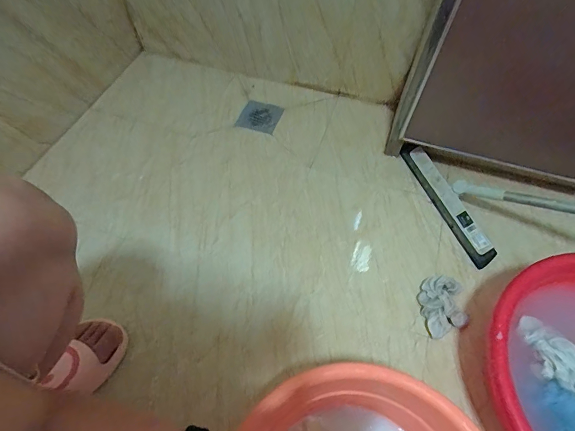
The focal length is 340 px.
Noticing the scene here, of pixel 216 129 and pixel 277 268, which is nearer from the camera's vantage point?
pixel 277 268

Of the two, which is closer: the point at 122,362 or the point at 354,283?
the point at 122,362

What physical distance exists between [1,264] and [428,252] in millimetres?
633

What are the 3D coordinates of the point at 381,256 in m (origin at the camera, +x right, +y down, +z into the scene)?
(0.180, 0.079, 0.659)

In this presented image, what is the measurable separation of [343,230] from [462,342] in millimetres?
279

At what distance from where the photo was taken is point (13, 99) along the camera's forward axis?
739mm

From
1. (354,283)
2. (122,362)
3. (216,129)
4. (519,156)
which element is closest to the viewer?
(122,362)

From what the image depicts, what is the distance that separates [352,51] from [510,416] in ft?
2.39

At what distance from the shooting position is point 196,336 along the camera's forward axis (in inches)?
23.31

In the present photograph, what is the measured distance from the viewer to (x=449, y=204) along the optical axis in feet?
2.29

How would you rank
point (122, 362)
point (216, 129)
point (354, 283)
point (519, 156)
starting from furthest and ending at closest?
point (216, 129), point (519, 156), point (354, 283), point (122, 362)

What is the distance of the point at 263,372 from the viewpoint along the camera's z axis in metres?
0.56

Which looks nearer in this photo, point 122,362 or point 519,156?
point 122,362

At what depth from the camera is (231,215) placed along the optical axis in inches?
28.13

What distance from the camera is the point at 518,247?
654 millimetres

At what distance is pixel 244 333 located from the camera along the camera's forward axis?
0.59 m

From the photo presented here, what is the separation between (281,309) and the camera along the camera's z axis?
1.996 feet

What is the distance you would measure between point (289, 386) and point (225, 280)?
25.1 cm

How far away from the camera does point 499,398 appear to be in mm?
437

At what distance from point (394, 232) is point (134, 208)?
52.7 cm

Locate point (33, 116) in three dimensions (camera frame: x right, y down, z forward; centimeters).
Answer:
(-56.9, -22.1, 77.2)

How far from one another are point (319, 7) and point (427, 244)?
532 mm

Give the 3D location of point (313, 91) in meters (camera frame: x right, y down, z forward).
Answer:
(0.069, -0.328, 0.916)
